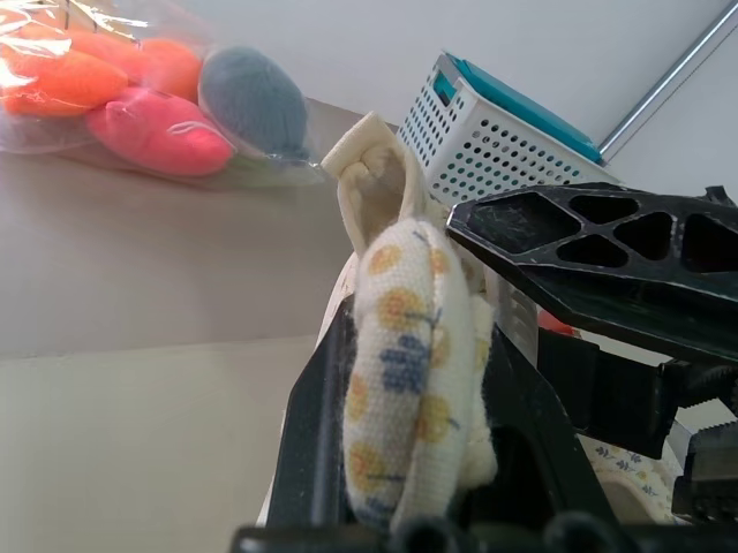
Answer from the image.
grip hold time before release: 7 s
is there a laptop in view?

No, no laptop

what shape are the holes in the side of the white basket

Small and round

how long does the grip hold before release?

It holds for 7 s before release.

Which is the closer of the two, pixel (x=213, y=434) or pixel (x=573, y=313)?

pixel (x=573, y=313)

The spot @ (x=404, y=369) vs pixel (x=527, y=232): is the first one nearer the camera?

yes

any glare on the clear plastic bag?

Yes, there are bright reflections on it at the upper left.

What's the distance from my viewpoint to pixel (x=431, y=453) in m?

0.056

